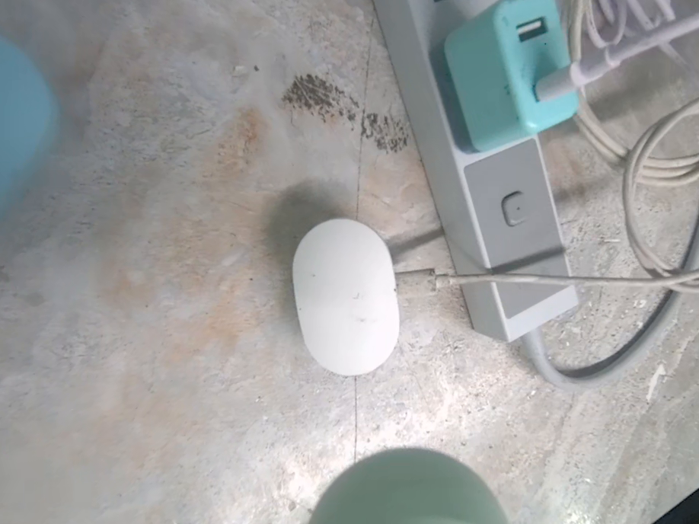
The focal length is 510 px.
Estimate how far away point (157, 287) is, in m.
0.203
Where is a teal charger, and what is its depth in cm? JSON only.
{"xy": [508, 46], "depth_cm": 16.5}
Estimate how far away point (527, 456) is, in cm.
28.2
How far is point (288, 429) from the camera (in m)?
0.230
